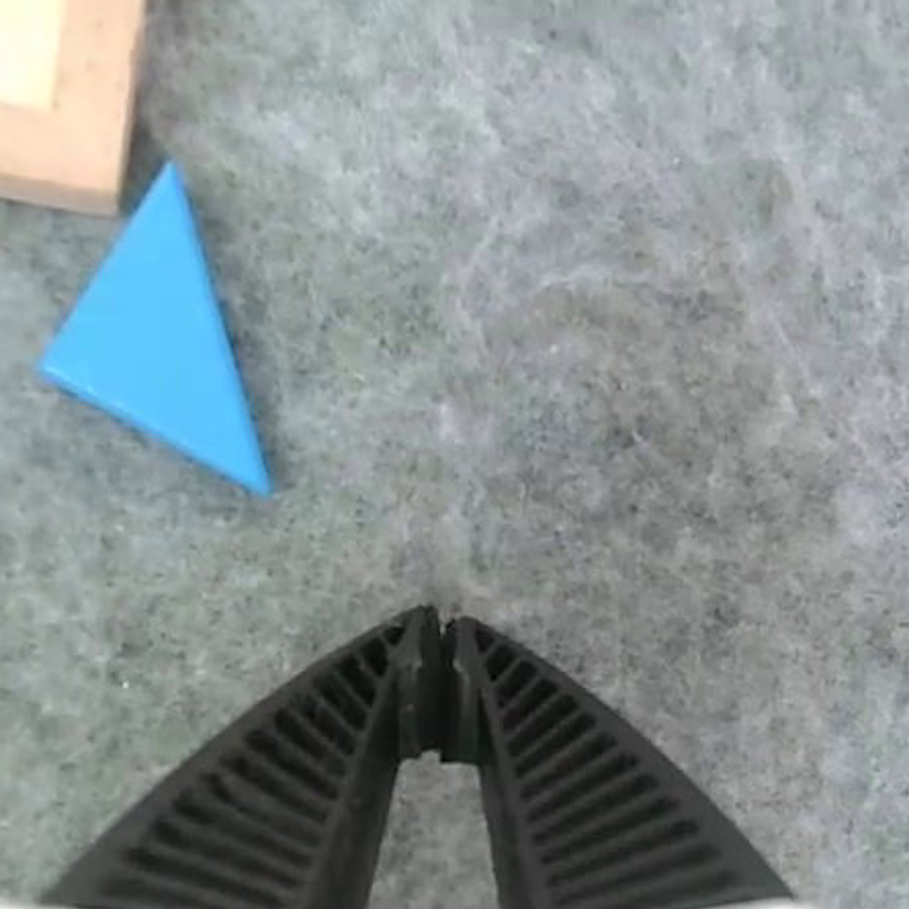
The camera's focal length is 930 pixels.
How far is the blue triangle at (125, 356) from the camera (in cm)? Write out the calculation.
Physical size ≈ 2.3 cm
Edges: (52, 378), (223, 328)
Size in pixels = sqrt((223 - 52)^2 + (378 - 328)^2) = 178 px
Distance = focal length * physical size / size in pixels = 930 * 2.3 / 178 = 12.0 cm
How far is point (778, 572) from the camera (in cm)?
17.2
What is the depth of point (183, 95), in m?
0.144
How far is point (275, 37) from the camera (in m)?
0.150
